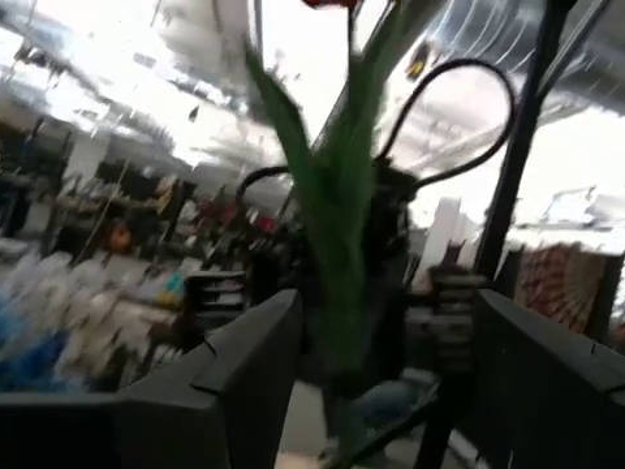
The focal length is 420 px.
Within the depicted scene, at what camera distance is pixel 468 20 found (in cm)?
224.0

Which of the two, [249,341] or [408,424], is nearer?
[249,341]

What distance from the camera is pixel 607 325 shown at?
2.190 metres

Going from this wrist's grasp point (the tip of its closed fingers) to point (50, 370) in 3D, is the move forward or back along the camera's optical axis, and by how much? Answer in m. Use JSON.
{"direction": "forward", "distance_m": 0.171}

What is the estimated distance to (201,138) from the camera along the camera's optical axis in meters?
5.471

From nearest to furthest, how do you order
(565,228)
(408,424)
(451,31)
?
(408,424) < (451,31) < (565,228)

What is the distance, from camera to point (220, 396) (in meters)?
0.059

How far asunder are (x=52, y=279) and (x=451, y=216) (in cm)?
478.8

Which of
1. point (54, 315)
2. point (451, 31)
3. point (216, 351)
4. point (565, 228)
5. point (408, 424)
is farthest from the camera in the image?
point (565, 228)

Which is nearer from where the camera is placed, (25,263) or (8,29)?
(25,263)

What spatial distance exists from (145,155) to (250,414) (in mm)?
5795

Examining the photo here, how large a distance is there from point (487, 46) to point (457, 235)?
2.720 metres

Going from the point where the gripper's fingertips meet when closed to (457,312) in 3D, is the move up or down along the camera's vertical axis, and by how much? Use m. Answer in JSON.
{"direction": "down", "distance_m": 0.028}

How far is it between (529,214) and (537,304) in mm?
2097

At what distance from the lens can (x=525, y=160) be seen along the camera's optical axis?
2.329 feet

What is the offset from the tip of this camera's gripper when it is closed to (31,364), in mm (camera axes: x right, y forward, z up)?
(-191, 164, -59)

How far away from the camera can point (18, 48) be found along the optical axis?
16.579ft

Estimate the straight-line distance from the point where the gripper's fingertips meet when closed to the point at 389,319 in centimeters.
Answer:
13.8

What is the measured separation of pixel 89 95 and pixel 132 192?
1246 mm

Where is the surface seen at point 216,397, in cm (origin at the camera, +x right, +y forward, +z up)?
(-1.3, 5.8, -2.2)

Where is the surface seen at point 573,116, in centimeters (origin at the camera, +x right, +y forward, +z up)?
(214.8, 326.4, 97.1)

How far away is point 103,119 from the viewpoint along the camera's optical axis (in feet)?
17.538

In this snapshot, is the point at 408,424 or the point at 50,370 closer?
the point at 50,370

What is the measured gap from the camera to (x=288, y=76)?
4.296 meters

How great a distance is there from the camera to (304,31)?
145.49 inches

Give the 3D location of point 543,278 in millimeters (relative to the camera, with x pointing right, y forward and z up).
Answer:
(1600, 2764, -302)

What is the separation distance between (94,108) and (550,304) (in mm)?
5350
